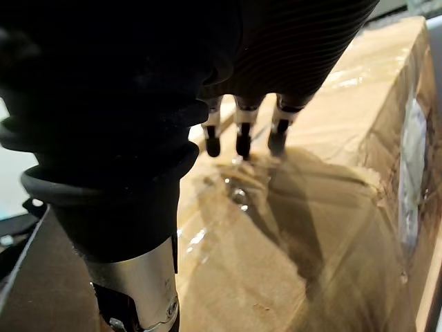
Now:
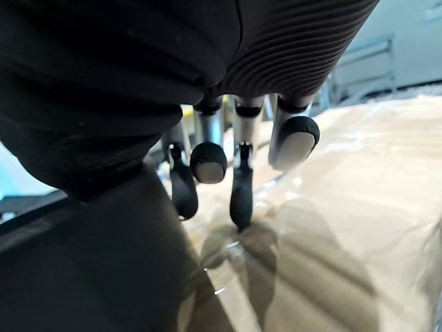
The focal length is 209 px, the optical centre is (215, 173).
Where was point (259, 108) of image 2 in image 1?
on the gripper
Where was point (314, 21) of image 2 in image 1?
on the gripper
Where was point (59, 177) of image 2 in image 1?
on the gripper
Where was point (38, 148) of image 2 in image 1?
on the gripper
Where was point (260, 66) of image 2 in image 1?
on the gripper
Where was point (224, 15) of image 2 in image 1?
on the gripper
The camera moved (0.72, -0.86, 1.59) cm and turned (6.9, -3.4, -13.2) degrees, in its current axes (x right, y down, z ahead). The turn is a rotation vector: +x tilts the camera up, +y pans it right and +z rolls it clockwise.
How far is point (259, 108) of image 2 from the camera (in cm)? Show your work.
Match in image 1: it moves with the camera, so can't triangulate
Depth ≈ 12.0 cm
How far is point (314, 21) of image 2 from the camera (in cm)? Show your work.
Match in image 1: it moves with the camera, so can't triangulate
Depth ≈ 5.7 cm
